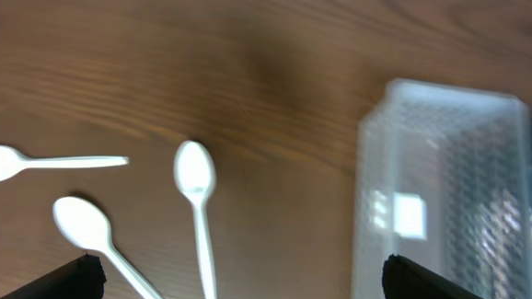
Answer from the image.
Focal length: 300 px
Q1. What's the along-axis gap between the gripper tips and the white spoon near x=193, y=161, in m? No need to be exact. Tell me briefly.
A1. Looks like 0.22 m.

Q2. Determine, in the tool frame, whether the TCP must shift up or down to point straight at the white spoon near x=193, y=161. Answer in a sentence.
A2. You'd move down.

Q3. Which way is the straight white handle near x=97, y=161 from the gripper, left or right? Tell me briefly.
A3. Left, that's it.

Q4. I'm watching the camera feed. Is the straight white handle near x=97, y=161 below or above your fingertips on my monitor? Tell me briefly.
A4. The straight white handle near x=97, y=161 appears above the fingertips in the picture.

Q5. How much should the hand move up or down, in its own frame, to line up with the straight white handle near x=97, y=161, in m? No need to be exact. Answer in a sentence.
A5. It's 0.07 m down in the gripper's frame.

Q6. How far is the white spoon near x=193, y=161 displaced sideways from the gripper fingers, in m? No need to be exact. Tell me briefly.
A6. 0.05 m left, approximately.

